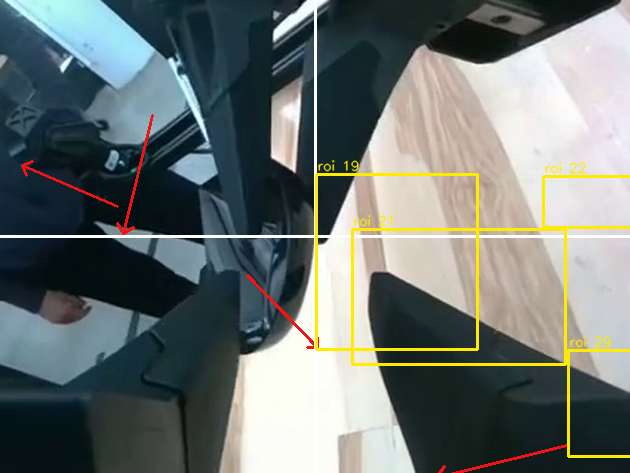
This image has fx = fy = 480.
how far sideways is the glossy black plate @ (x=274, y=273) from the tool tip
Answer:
0.007 m to the left, more or less.
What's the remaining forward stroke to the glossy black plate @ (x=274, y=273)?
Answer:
Something like 0.012 m.
